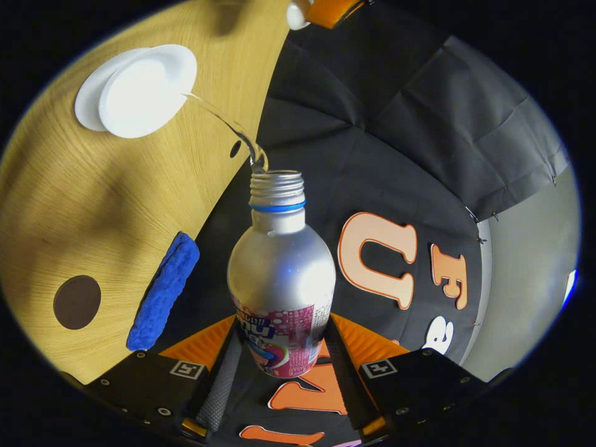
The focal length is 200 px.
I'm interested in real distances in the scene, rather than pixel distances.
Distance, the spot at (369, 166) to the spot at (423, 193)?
The spot at (423, 193) lies at a distance from the spot at (369, 166) of about 0.302 metres.
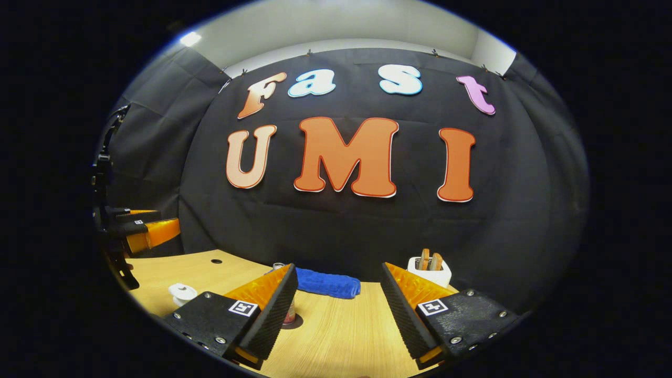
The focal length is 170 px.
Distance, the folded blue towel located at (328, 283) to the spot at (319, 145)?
The spot at (319, 145) lies at a distance from the folded blue towel located at (328, 283) of about 0.546 metres.
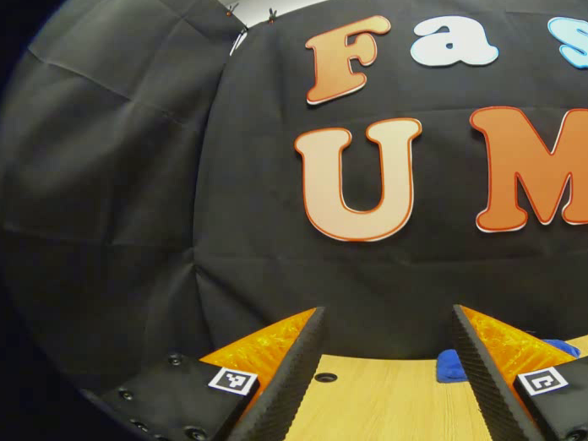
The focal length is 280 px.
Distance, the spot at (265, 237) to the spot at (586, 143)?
The spot at (586, 143) lies at a distance from the spot at (265, 237) of about 0.833 metres.
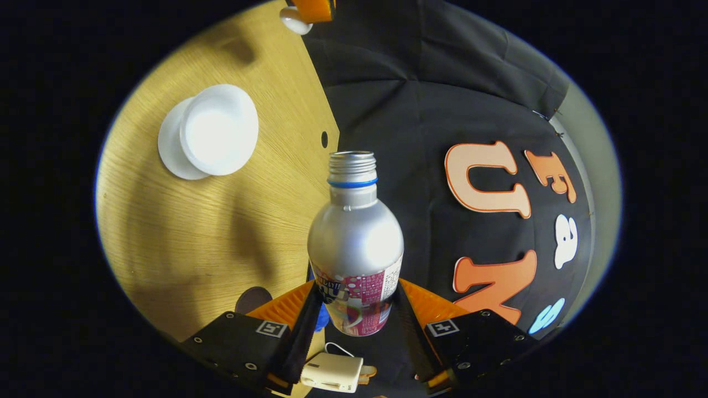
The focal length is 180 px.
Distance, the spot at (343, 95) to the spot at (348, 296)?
The spot at (348, 296) lies at a distance from the spot at (343, 95) of about 0.664 metres.
